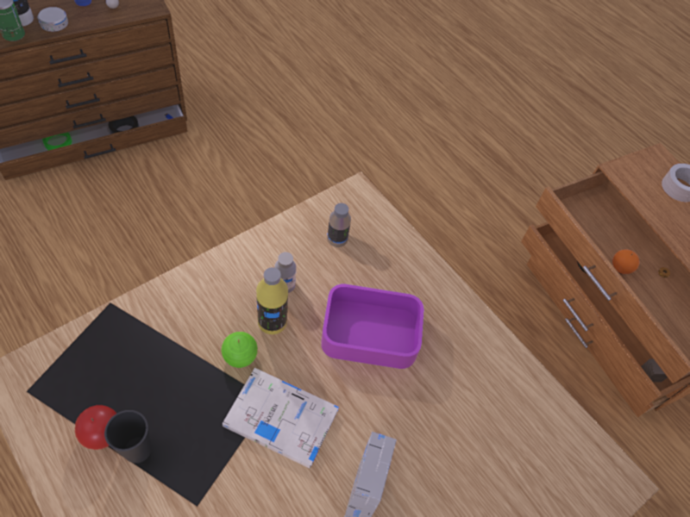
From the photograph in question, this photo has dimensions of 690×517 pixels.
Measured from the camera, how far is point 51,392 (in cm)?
117.8

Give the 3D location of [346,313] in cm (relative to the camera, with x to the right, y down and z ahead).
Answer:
(0.3, 11.2, 132.1)

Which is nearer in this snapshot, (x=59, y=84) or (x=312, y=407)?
(x=312, y=407)

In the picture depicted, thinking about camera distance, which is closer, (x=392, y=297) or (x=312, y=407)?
(x=312, y=407)

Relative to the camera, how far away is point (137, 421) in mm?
1094

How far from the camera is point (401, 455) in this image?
117.4 centimetres

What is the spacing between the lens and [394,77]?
282.2cm

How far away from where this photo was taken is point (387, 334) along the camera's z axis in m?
1.303

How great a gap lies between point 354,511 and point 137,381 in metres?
0.468

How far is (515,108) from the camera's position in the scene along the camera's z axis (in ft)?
9.128

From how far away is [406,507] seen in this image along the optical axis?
3.691ft

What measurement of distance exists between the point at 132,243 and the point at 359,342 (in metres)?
1.232

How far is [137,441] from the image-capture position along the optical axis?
114.0 centimetres

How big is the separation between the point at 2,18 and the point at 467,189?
1665 millimetres

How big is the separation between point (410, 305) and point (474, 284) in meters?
1.002

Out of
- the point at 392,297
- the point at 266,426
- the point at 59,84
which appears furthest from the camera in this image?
the point at 59,84

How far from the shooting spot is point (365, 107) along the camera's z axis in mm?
2702

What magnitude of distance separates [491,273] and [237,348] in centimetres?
132.1

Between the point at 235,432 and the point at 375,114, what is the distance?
1801mm

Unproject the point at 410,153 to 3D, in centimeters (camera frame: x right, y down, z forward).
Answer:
(25.9, -41.7, 258.0)

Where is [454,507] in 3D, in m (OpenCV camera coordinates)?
(0.191, 0.436, 1.131)

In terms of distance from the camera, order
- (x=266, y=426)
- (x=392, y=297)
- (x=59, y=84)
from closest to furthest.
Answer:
1. (x=266, y=426)
2. (x=392, y=297)
3. (x=59, y=84)
